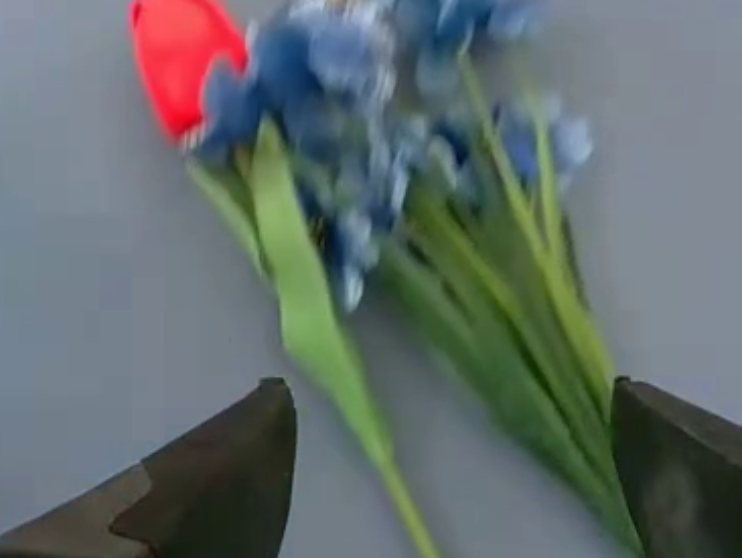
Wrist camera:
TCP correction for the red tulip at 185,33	left by 6.7 cm; up by 6.1 cm
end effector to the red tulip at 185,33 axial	9.1 cm
